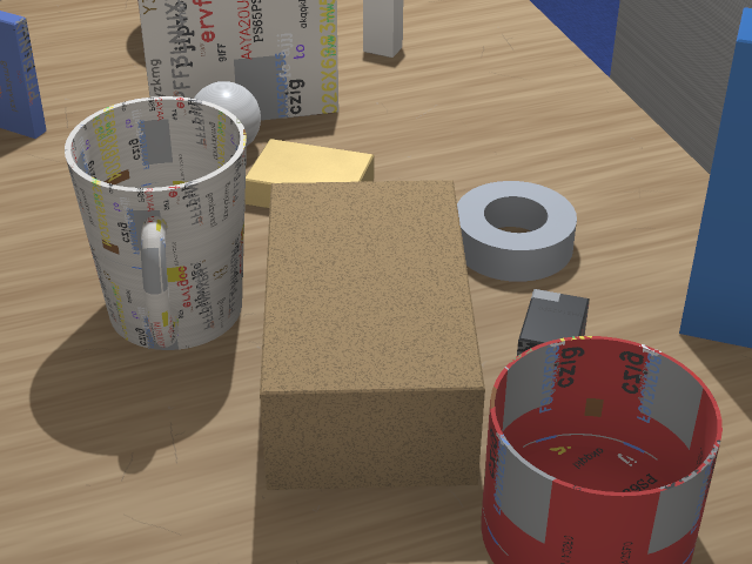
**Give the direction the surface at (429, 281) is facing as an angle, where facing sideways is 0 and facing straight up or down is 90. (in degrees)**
90

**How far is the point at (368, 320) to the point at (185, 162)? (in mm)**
138

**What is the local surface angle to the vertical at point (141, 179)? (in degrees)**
5

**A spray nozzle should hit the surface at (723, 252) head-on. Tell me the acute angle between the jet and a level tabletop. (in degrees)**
0

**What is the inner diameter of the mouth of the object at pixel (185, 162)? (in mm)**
72

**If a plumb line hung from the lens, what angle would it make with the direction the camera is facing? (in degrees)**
52

